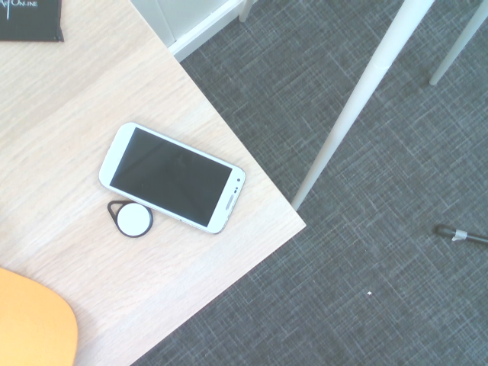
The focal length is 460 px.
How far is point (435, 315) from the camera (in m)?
1.106
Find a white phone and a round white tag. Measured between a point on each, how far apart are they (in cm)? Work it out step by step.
White phone: pixel (173, 178), depth ≈ 42.1 cm
Round white tag: pixel (134, 219), depth ≈ 42.2 cm
Offset across the image ≈ 5.2 cm
Depth offset = 42.2 - 42.1 = 0.1 cm
Straight-line distance = √(offset across the image² + depth offset²) = √(5.2² + 0.1²) = 5.2 cm
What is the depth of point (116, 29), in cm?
43.6
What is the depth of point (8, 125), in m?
0.432
